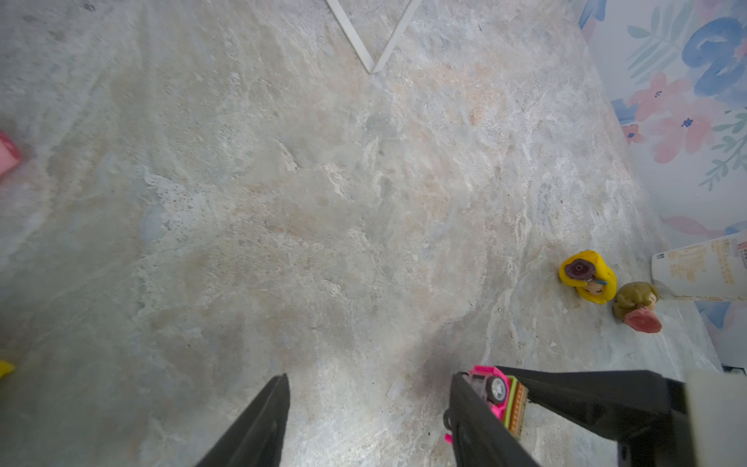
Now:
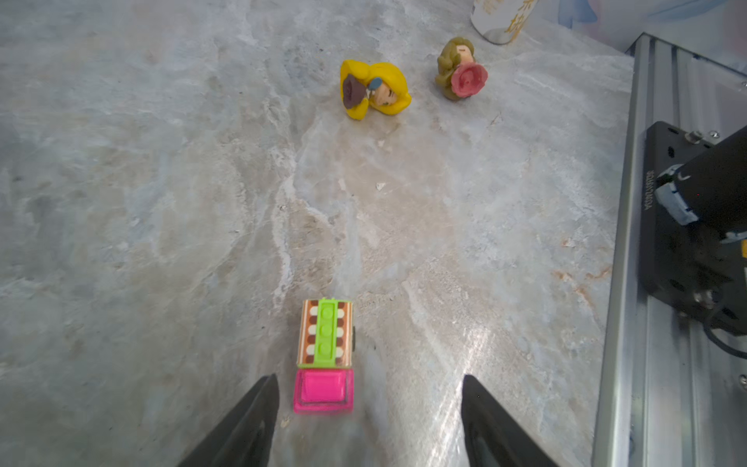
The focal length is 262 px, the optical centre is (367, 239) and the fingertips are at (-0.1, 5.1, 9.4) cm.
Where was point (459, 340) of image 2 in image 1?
out of view
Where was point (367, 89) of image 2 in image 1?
[591, 279]
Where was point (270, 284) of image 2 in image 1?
[474, 360]
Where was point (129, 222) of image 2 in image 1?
[423, 243]
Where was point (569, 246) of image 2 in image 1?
out of view
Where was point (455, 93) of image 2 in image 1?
[624, 318]
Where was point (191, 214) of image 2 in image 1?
[454, 268]
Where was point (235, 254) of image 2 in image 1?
[465, 321]
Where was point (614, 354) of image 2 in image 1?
out of view
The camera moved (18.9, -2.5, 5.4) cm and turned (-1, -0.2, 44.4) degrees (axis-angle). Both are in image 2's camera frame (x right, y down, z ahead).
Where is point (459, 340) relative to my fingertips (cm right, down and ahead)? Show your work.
In image 1: out of view, so can't triangulate
Depth ≈ 16.3 cm
Right of the camera ≈ 5.7 cm
Down from the camera ≈ 5.9 cm
From the fingertips = (right, down, depth) - fingertips = (5.7, 5.9, 16.3) - (-0.1, 5.1, 9.4) = (5.8, 0.8, 6.9) cm
Is that point where the fingertips would close? no
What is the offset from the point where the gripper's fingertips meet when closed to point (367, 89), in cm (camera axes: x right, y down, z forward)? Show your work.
In image 1: (591, 279)
Lens distortion: small
Corrected for the turn = (591, 279) rotated by (1, 0.2, -44.4) degrees = (555, 106)
Disparity in x = 555 - 367 = 188 px
Pixels from centre = 555 - 367 = 188 px
Depth = (focal length · move right - pixels from centre · move ahead) / disparity = (262 · 18.9 - 188 · 5.4) / 188 = (4951.8 - 1015.2) / 188 = 3936.6 / 188 = 20.9 cm
Right of the camera ≈ 0.0 cm
Down from the camera ≈ -11.2 cm
From the fingertips = (right, down, depth) - fingertips = (0.0, -11.2, 20.9) - (-0.1, 5.1, 9.4) = (0.1, -16.3, 11.5) cm
Is that point where the fingertips would close? no
